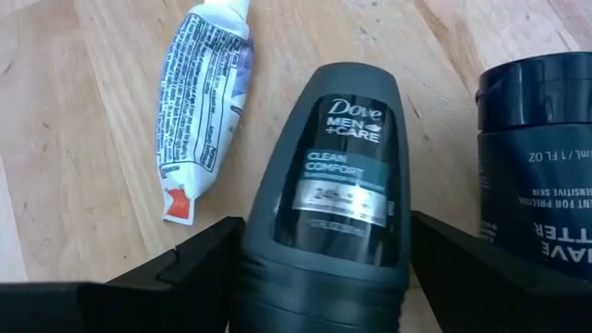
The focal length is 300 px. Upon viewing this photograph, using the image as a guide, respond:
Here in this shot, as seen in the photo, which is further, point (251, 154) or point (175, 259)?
point (251, 154)

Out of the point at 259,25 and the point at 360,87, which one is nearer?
the point at 360,87

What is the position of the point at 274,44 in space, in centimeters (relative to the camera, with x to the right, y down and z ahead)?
(-1.0, -5.3, 12.7)

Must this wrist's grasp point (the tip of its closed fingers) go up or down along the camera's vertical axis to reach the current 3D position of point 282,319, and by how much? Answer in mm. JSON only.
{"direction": "down", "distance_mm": 17}

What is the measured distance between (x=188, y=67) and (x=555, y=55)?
0.109 meters

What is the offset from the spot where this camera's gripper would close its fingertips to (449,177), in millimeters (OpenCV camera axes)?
(47, -16, 4)

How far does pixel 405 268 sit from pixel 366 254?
0.015 metres

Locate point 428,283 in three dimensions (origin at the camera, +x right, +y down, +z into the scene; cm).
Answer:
(4.0, 3.5, 9.1)

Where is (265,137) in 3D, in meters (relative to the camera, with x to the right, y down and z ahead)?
(-0.014, -0.013, 0.121)

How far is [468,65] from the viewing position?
0.120m

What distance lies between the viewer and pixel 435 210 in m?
0.112

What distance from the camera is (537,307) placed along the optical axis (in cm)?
5.4

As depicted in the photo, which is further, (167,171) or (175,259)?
(167,171)

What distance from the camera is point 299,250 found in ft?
0.248

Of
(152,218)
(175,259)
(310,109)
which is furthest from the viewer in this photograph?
(152,218)

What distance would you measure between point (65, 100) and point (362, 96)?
5.02 inches

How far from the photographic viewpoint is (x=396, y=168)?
8.7 cm

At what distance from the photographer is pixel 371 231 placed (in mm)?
78

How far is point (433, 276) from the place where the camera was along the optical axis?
8.8cm

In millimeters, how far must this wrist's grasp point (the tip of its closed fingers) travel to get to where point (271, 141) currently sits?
39

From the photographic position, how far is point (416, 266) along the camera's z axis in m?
0.099

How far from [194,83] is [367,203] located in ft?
0.237

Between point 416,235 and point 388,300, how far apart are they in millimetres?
29

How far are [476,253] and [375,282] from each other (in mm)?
26

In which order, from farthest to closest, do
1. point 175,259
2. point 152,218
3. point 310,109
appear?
point 152,218 > point 310,109 > point 175,259

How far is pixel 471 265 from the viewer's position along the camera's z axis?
0.072m

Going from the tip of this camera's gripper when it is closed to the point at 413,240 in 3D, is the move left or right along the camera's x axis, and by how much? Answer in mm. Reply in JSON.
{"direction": "right", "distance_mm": 28}
